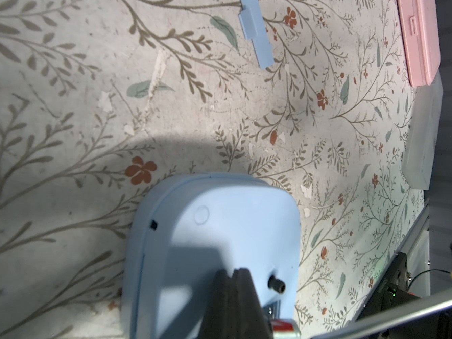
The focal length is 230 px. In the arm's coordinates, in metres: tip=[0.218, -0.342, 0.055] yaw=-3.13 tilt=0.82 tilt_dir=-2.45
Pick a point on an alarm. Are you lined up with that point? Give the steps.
Alarm: pixel (213, 226)
Spot straight below the gripper: (181, 249)
Offset right in the picture ~ -0.008 m (measured in the arm's xy plane; from this camera angle, the point appears right of the landing spot)
Offset up in the picture ~ 0.023 m
Picture right, in the arm's axes = (cos(yaw), sin(yaw)) = (cos(-3.13), sin(-3.13)) = (-1.000, -0.012)
Picture up, in the arm's axes = (-sin(yaw), cos(yaw)) = (0.012, -1.000)
Move = offset right * picture right + offset up * picture up = -0.008 * (-1.000, -0.012) + 0.023 * (0.012, -1.000) = (0.008, -0.023) m
Target = tip + move = (0.218, -0.342) + (0.008, -0.023) = (0.226, -0.365) m
Distance to move = sqrt(0.008**2 + (-0.023)**2) = 0.024 m
Lined up (within 0.02 m)? 0.024 >= 0.02, so no
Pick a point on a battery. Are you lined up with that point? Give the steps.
Battery: pixel (286, 332)
Spot straight below the gripper: (181, 249)
Offset right in the picture ~ 0.021 m
Offset up in the picture ~ -0.021 m
Picture right, in the arm's axes = (cos(yaw), sin(yaw)) = (cos(-3.13), sin(-3.13)) = (-1.000, -0.012)
Picture up, in the arm's axes = (-sin(yaw), cos(yaw)) = (0.012, -1.000)
Move = offset right * picture right + offset up * picture up = 0.021 * (-1.000, -0.012) + (-0.021) * (0.012, -1.000) = (-0.021, 0.021) m
Target = tip + move = (0.218, -0.342) + (-0.021, 0.021) = (0.197, -0.321) m
Distance to move = sqrt((-0.021)**2 + 0.021**2) = 0.030 m
Lined up (within 0.02 m)? 0.030 >= 0.02, so no
